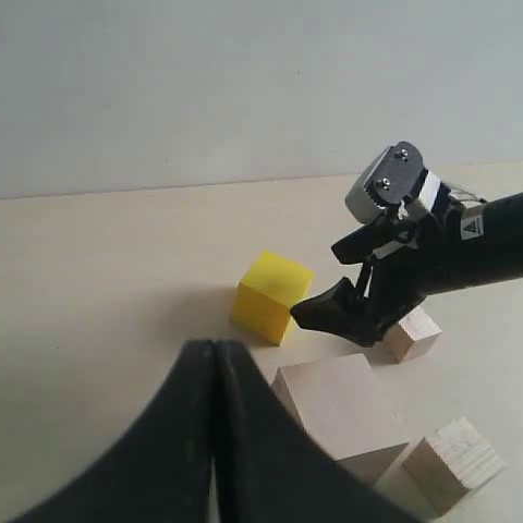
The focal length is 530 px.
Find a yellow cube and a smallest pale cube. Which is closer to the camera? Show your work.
Yellow cube: at (277, 282), depth ≈ 53.1 cm
Smallest pale cube: at (453, 462), depth ≈ 43.3 cm
Compare the depths: 43.3 < 53.1
Closer to the camera: smallest pale cube
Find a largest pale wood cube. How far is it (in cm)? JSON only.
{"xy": [332, 397], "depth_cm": 42.5}
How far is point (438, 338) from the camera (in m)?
0.592
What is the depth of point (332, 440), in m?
0.397
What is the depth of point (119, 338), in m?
0.529
